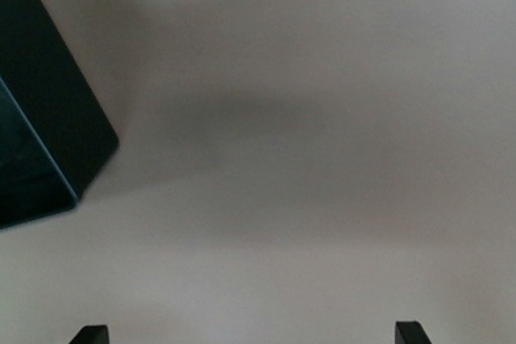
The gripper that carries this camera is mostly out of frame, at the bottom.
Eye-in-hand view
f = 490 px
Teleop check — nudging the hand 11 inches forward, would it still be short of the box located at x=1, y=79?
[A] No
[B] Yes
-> [A] No
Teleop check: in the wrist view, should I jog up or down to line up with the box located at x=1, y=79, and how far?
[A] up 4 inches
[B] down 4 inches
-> [A] up 4 inches
